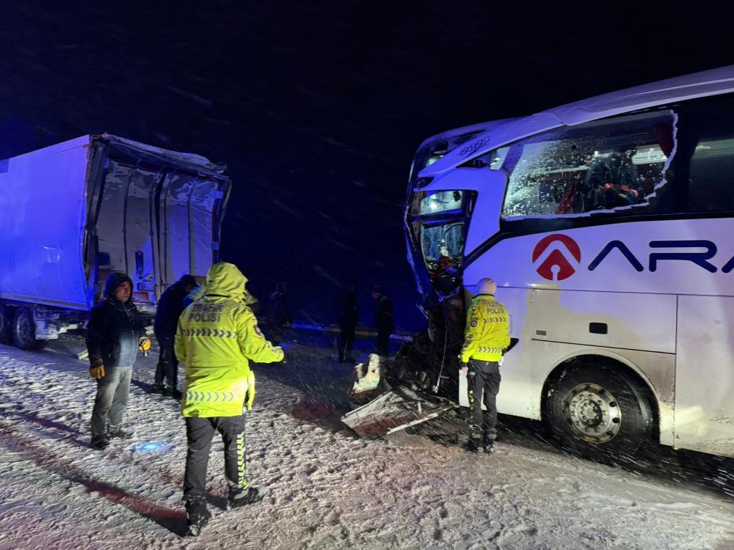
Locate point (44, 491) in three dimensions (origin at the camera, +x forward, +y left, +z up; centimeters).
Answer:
(370, 251, -169)

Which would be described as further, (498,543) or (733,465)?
(733,465)

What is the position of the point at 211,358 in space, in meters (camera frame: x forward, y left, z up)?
(3.17, 1.04, -0.56)

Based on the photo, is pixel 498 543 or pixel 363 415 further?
pixel 363 415

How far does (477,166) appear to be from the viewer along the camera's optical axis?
18.4 feet

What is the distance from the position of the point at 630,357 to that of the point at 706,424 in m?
0.81

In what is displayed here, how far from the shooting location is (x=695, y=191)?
169 inches

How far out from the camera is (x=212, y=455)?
452cm

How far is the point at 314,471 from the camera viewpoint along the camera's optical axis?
425 centimetres

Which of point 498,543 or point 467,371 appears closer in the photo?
point 498,543

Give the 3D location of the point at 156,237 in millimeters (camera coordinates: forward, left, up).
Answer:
(9375, 4141, 730)

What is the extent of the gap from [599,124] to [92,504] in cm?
562

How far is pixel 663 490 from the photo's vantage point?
13.8 ft

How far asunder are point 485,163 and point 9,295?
10444mm

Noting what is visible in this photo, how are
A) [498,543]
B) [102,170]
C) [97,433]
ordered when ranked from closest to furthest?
[498,543] < [97,433] < [102,170]

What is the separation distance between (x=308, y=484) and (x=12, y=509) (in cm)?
213

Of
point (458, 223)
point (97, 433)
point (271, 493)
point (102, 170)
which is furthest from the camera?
point (102, 170)

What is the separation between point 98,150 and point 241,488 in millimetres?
6796

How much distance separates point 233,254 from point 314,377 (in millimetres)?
16805

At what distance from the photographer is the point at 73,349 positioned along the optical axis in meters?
10.4

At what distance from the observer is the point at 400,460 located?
4598mm

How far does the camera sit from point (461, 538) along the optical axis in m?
3.20

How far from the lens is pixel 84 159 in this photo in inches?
315
